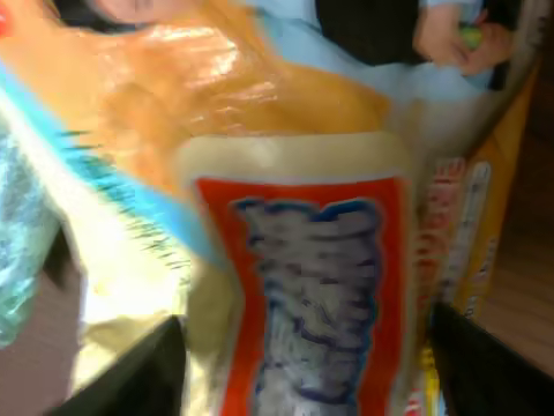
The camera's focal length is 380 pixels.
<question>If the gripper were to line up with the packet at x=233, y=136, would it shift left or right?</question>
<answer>Hmm, left.</answer>
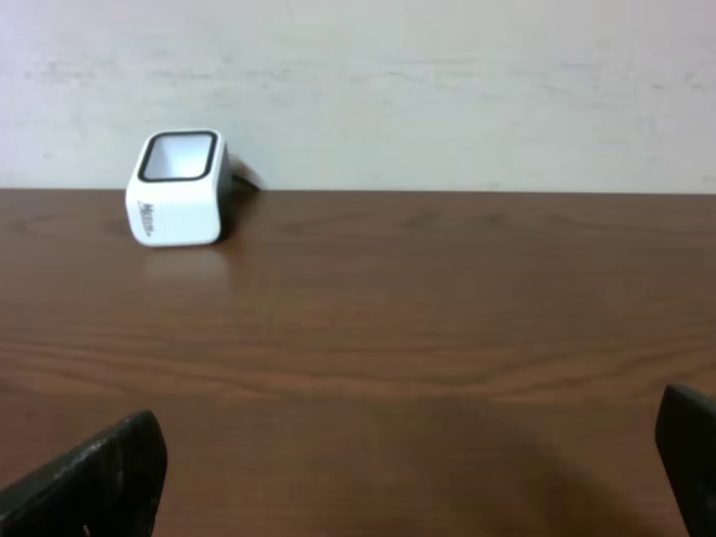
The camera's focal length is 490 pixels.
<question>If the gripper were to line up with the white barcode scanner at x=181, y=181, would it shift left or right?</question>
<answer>Hmm, left.</answer>
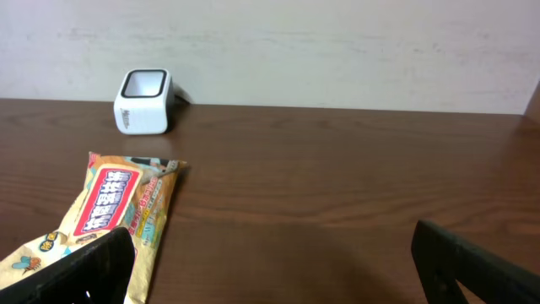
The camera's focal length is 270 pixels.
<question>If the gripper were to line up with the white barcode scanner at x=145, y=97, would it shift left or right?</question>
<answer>Hmm, left.</answer>
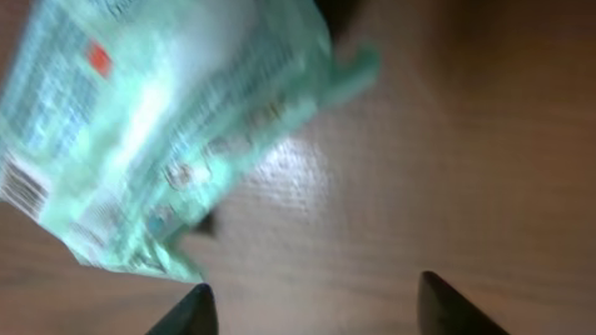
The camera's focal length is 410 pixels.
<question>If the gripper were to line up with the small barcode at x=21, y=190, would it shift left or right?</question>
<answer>Hmm, left.</answer>
